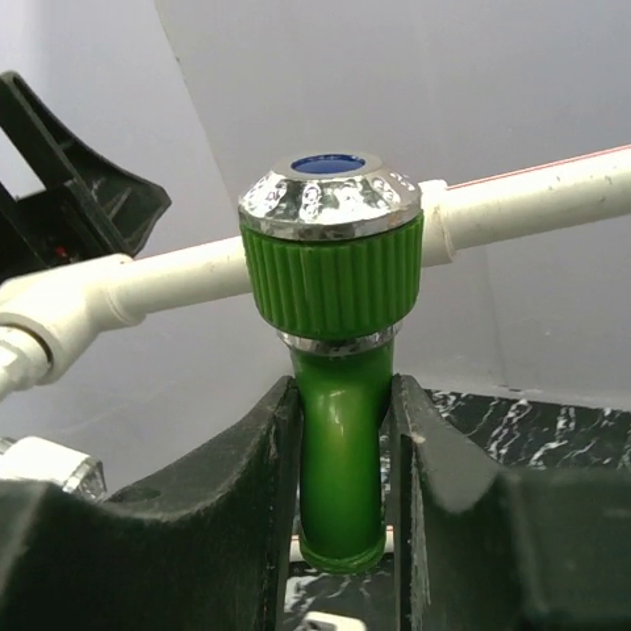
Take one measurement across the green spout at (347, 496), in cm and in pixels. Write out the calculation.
True span ≈ 4.5 cm
Edge pixels: (342, 357), (351, 572)
Span in the image = √((351 - 342)² + (572 - 357)²) = 215 px
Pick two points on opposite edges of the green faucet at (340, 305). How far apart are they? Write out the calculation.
True span ≈ 8.8 cm
Edge pixels: (324, 154), (369, 566)
Span in the image = √((369 - 324)² + (566 - 154)²) = 414 px
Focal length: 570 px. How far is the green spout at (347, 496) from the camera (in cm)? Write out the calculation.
Distance = focal length · true span / span in the image = 570 · 4.5 / 215 = 11.9 cm
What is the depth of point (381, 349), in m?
0.125
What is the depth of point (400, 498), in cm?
9.5
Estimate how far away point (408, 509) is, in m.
0.078
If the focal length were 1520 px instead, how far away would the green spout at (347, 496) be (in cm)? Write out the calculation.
Distance = focal length · true span / span in the image = 1520 · 4.5 / 215 = 31.8 cm
